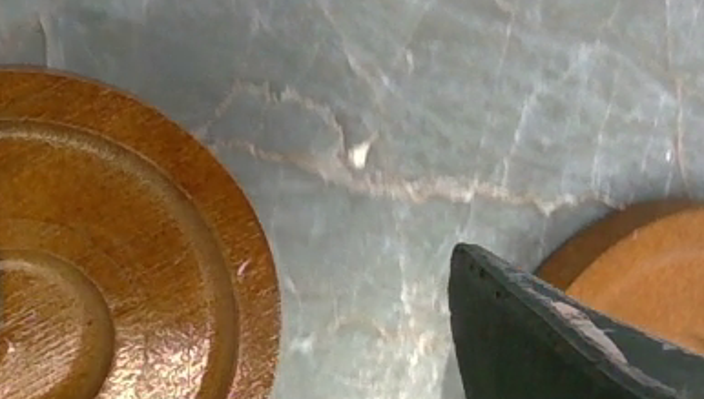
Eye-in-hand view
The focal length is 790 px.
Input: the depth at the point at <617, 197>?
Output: about 21.1 cm
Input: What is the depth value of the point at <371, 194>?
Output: about 18.0 cm
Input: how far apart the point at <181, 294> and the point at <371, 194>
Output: about 4.9 cm
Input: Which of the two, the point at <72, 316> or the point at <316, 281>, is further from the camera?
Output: the point at <316, 281>
